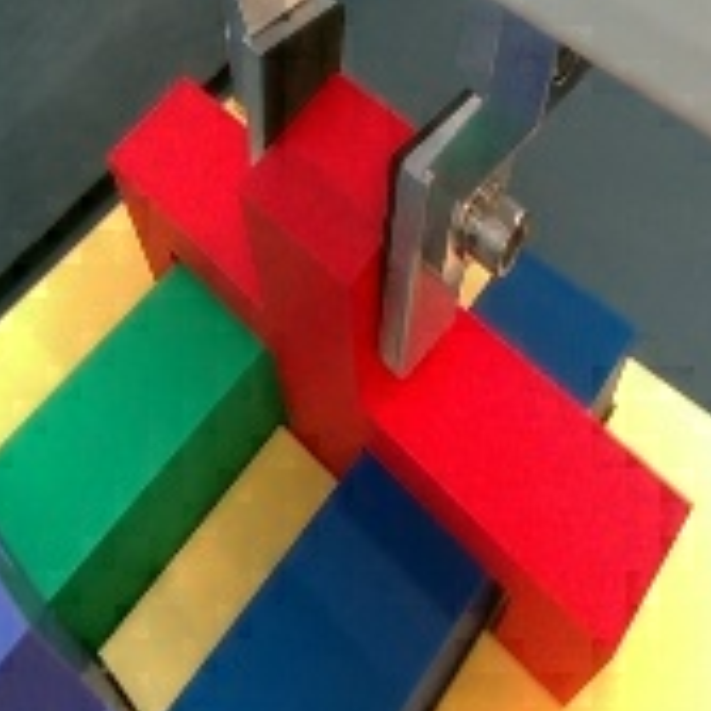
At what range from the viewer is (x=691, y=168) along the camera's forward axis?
0.32m

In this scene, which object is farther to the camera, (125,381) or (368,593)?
(125,381)

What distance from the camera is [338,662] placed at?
0.455ft

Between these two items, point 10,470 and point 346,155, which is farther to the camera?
point 10,470

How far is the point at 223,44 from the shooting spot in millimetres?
361

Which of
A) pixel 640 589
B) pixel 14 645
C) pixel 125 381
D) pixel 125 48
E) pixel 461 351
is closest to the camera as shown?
pixel 14 645

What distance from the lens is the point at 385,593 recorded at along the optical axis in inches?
5.72

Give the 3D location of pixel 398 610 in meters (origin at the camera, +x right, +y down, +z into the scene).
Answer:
(0.009, 0.042, 0.143)

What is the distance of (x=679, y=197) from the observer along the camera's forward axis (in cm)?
31.3

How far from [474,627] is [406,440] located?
43 millimetres

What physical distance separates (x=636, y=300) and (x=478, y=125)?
20.2 cm

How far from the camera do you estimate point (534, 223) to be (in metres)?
0.31

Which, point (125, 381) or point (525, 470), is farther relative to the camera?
point (125, 381)

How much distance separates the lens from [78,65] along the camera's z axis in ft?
1.05

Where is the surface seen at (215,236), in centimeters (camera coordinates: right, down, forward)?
(-3.6, -2.3, 16.9)

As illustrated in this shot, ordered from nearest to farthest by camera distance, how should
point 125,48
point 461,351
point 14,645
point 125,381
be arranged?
point 14,645 < point 461,351 < point 125,381 < point 125,48

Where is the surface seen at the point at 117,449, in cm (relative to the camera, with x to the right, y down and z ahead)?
(-6.1, 1.8, 16.6)

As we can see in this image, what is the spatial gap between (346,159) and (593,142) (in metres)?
0.23

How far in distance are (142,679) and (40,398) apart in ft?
0.27

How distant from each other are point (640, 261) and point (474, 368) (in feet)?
0.58

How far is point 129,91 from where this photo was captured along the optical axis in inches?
13.10

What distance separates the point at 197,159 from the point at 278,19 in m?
0.06

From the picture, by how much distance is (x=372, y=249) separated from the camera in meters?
0.12
